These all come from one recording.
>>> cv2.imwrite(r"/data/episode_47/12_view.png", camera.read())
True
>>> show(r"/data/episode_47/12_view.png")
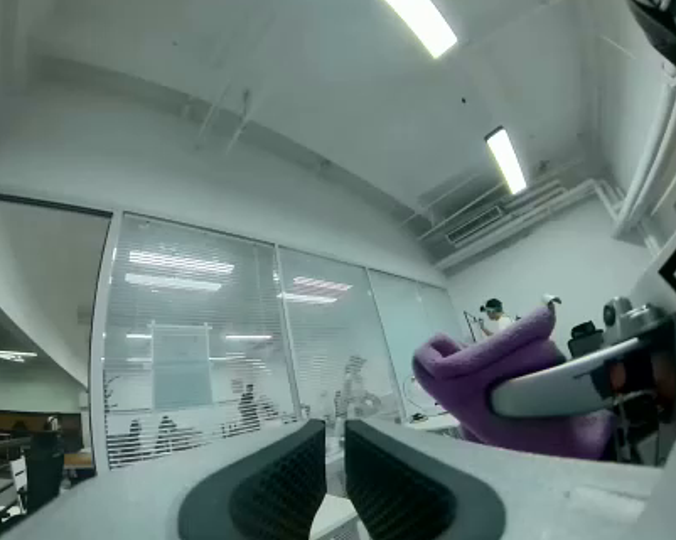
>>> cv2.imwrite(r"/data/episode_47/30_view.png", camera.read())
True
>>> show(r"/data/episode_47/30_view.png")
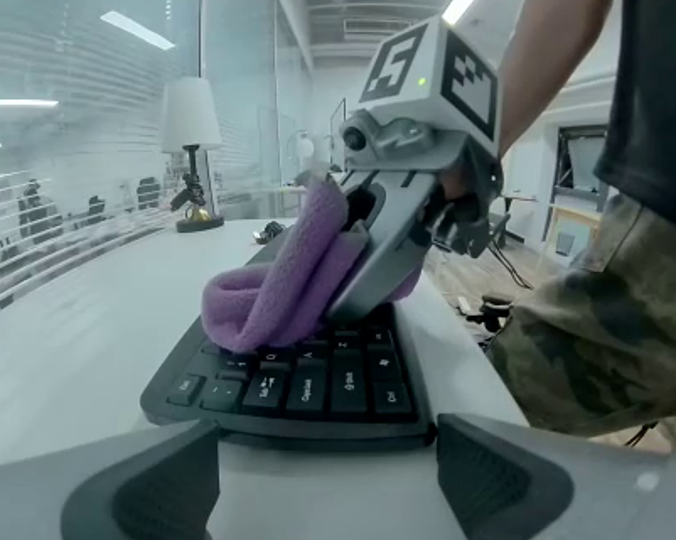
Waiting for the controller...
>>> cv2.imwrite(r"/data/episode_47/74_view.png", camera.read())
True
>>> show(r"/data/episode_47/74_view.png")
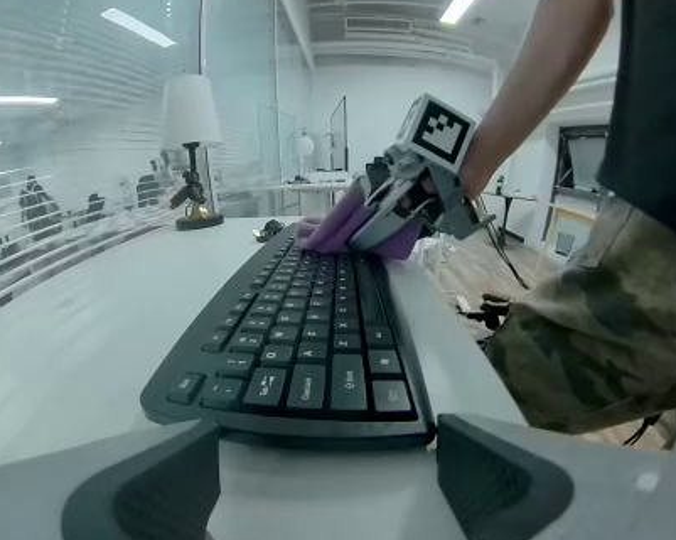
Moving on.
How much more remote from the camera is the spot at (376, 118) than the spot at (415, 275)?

3.41 meters

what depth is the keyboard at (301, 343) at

0.14 meters

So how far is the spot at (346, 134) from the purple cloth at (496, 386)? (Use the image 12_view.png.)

2.69 meters

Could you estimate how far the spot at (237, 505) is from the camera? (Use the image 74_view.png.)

0.07 meters

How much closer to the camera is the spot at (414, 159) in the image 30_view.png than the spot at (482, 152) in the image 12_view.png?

2.76 meters

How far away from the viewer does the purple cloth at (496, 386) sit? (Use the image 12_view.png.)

0.14 meters

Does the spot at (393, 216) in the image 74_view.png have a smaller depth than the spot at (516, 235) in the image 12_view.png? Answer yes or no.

Yes

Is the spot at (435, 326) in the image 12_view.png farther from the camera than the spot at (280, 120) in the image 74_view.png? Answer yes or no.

Yes

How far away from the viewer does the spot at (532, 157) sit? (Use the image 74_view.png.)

3.27 meters

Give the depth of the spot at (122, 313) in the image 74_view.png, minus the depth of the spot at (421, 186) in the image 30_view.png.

0.07 meters

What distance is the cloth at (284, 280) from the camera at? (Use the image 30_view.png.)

0.12 meters

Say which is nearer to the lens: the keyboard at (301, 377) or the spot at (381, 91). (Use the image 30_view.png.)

The keyboard at (301, 377)

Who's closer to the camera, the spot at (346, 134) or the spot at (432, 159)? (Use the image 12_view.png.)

The spot at (346, 134)

